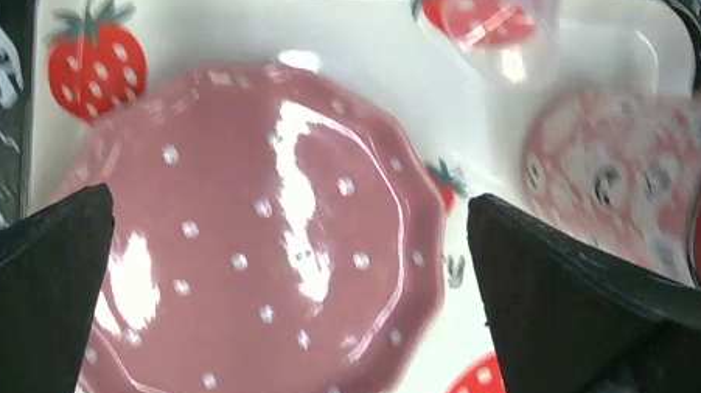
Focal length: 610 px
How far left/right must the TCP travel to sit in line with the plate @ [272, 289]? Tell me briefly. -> 1.3 centimeters to the left, roughly.
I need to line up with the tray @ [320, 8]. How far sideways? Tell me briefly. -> Something like 1.1 centimeters to the right.
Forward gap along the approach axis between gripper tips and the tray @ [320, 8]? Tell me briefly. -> About 15.6 centimeters, forward only.
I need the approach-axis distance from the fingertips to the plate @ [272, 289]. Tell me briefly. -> Still 5.2 centimeters.
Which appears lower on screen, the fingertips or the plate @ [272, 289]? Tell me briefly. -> In the 2D image, the plate @ [272, 289] appears lower than the fingertips.
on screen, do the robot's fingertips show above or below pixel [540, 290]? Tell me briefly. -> The robot's fingertips appear above pixel [540, 290] in the image.
